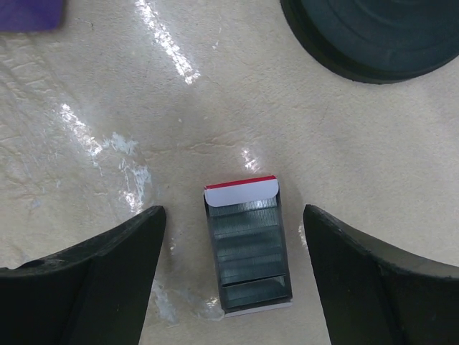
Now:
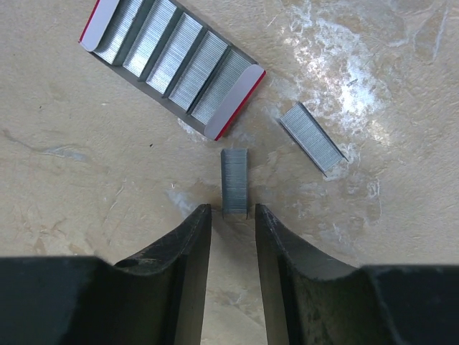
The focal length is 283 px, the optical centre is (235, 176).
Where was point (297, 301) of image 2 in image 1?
on the gripper
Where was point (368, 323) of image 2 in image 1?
on the gripper
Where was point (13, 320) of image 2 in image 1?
on the gripper
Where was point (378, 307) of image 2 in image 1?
on the gripper
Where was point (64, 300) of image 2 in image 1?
on the gripper
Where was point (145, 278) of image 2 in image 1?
on the gripper
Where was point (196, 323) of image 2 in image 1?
on the gripper
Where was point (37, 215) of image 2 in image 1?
out of view
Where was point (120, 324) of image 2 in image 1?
on the gripper
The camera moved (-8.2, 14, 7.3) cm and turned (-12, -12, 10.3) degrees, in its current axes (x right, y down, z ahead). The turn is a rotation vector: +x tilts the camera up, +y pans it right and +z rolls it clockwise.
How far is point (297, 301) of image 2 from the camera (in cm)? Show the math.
Same point in image 1: it moves with the camera, so can't triangulate
Depth ≈ 5.2 cm
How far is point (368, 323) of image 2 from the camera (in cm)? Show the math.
Same point in image 1: it moves with the camera, so can't triangulate
Depth ≈ 3.1 cm
